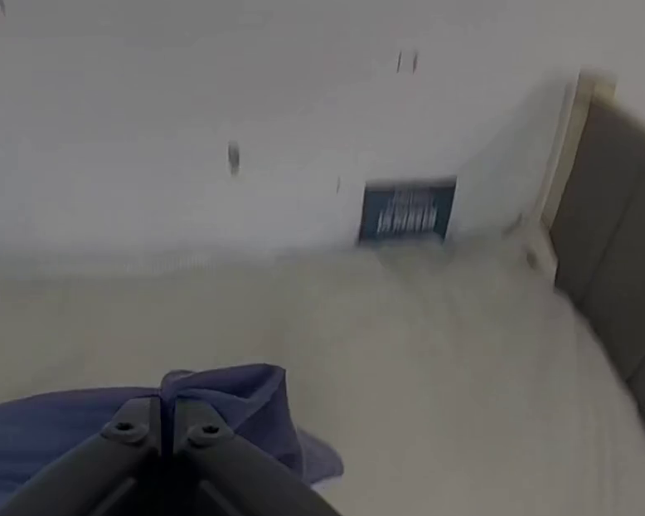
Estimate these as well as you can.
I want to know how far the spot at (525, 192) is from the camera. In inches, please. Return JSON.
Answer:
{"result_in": 34.7}
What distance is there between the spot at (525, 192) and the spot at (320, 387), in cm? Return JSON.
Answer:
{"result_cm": 56.2}
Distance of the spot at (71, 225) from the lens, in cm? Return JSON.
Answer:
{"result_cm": 71.4}
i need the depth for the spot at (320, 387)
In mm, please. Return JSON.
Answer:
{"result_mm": 592}
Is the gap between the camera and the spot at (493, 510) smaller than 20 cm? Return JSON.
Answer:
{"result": false}
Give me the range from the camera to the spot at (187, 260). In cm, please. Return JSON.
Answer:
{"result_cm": 76.7}
